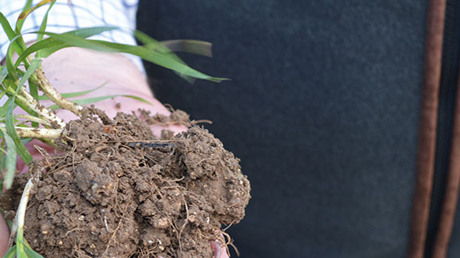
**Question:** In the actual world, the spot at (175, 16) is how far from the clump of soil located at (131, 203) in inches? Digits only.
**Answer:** 5.1

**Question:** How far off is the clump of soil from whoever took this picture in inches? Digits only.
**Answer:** 14.1

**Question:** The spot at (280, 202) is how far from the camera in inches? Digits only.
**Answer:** 17.7

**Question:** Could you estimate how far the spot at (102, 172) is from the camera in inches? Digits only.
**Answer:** 13.9

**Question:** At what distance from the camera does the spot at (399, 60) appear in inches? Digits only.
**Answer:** 15.8

